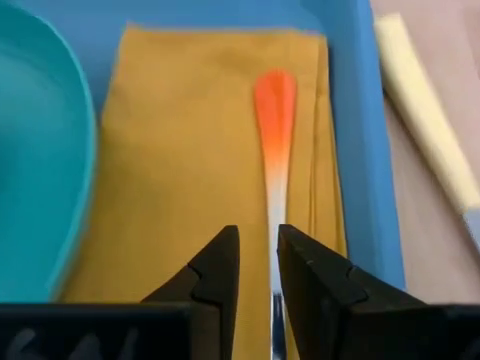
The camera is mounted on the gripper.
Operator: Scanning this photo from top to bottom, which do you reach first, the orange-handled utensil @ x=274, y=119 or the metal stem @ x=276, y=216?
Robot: The orange-handled utensil.
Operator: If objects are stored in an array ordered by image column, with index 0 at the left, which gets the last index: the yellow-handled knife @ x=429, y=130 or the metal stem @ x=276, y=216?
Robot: The yellow-handled knife.
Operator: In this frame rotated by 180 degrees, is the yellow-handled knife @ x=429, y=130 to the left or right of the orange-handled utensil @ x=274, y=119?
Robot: Left.
